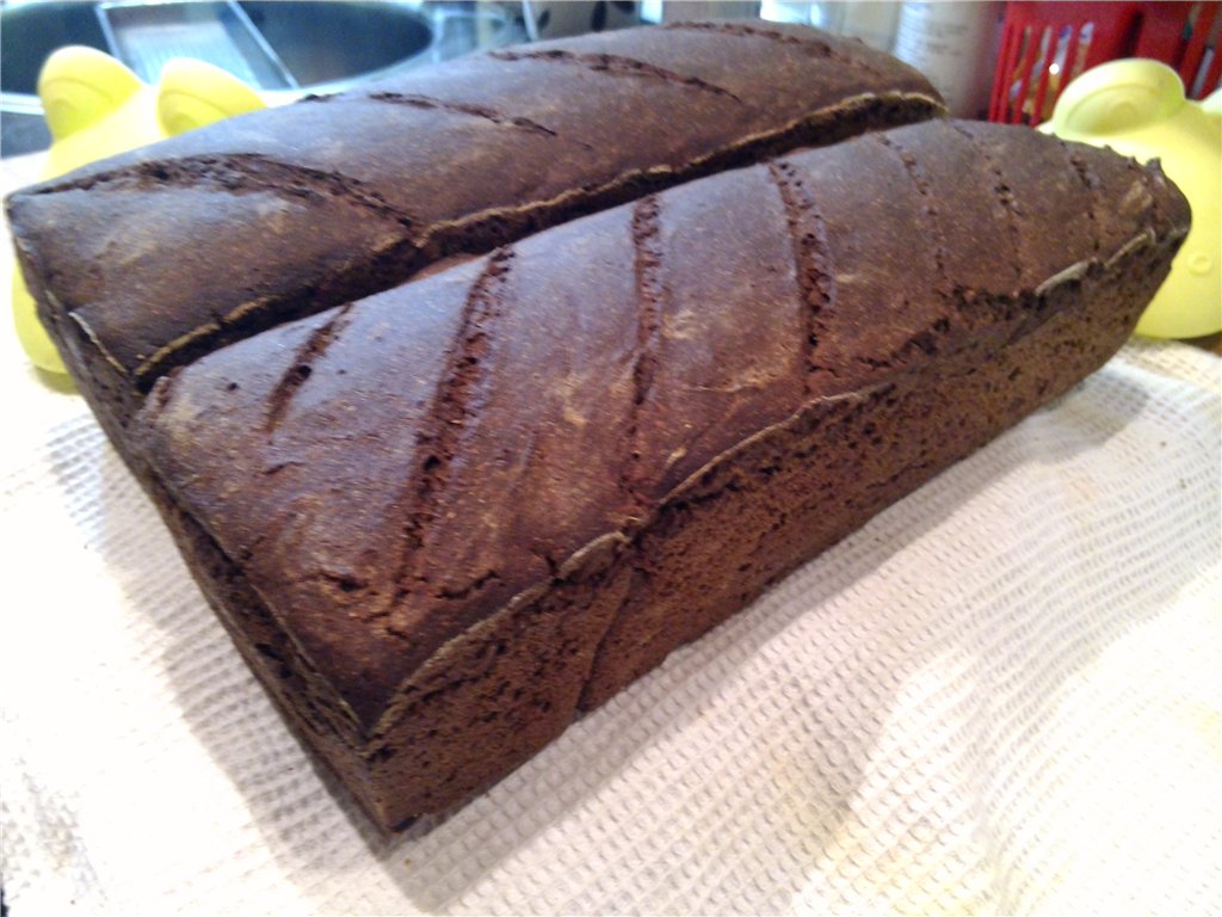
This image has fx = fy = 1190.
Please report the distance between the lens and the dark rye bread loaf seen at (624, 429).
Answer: roughly 24.1 cm
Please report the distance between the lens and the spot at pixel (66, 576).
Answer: roughly 30.1 cm
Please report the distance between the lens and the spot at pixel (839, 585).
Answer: roughly 30.8 cm
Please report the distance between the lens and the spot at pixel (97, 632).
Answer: roughly 29.0 cm
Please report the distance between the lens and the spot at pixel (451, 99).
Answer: roughly 31.0 cm
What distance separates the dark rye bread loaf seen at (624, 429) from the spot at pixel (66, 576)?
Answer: roughly 15.8 cm
